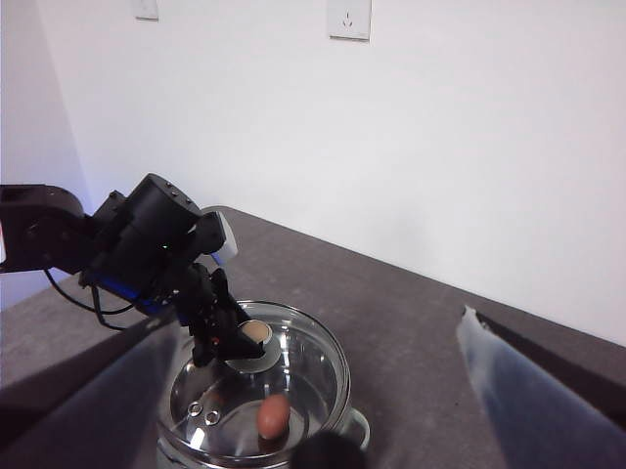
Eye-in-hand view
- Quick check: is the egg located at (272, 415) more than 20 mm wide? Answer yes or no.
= Yes
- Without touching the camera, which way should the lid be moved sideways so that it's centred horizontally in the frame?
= right
